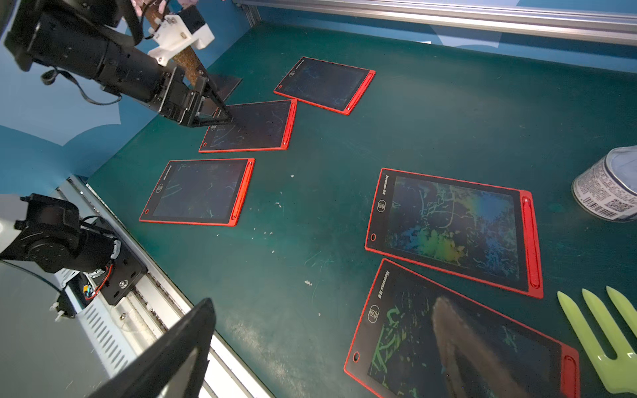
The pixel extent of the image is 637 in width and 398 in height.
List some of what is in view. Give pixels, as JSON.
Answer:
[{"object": "pale green fork", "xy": [621, 373]}]

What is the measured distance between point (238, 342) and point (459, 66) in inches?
26.09

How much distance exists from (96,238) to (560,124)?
0.840 m

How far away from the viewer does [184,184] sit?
19.13 inches

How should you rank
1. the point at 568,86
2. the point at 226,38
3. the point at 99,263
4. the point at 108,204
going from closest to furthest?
1. the point at 99,263
2. the point at 568,86
3. the point at 108,204
4. the point at 226,38

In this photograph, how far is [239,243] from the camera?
39.6 cm

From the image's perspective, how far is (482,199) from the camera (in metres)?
0.355

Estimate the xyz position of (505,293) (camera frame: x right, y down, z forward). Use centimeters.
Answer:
(24.4, 13.1, 29.1)

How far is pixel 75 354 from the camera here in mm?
355

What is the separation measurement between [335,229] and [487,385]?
0.306 m

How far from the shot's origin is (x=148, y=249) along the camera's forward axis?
427 millimetres

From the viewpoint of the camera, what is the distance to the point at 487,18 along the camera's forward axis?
454 millimetres

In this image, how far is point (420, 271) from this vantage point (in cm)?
32.3

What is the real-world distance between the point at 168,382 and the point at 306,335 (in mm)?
274

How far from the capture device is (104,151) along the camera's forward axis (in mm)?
589

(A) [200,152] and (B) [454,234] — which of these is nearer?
(B) [454,234]

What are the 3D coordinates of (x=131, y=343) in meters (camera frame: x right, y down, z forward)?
(-0.292, 0.229, 0.347)

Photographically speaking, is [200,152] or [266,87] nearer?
[200,152]
